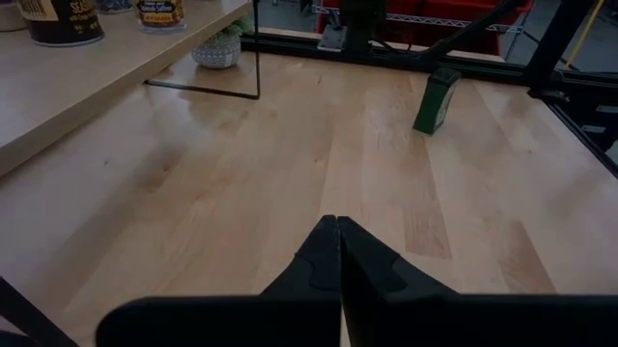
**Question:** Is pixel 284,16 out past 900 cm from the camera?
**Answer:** no

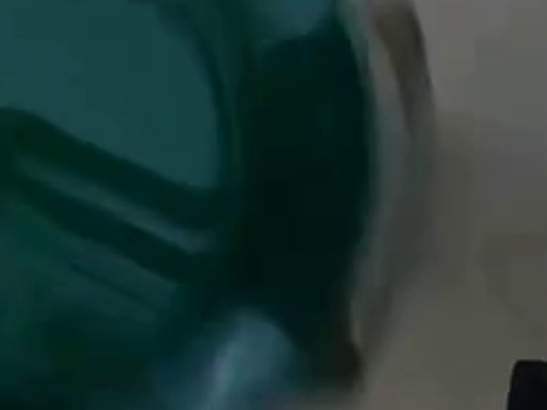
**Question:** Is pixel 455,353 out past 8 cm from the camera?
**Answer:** yes

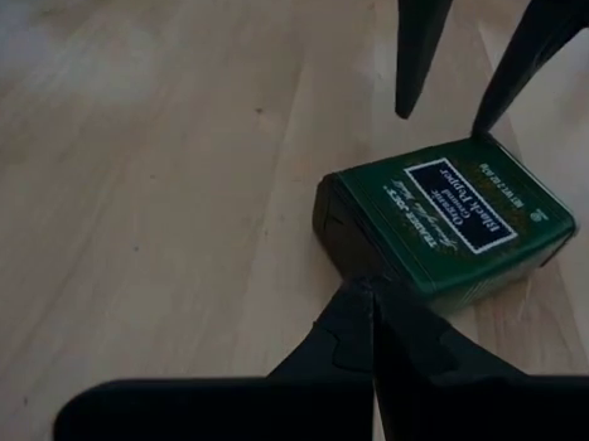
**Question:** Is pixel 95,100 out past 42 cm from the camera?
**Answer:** no

